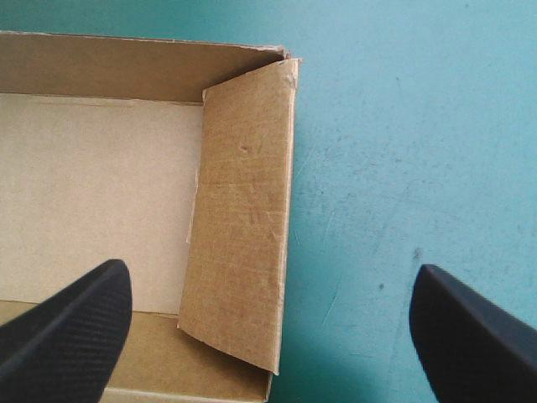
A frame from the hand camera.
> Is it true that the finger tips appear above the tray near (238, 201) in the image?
no
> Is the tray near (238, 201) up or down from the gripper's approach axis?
down
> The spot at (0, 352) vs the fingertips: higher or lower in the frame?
lower
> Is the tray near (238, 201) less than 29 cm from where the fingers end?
yes
